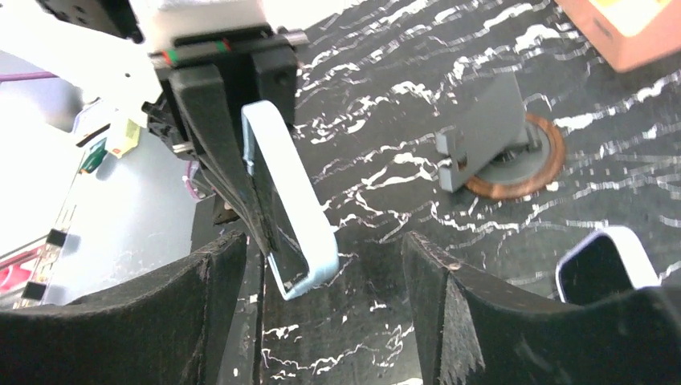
<question>from the fingertips, is the phone located at (604, 269) under 80 mm away</question>
<answer>No</answer>
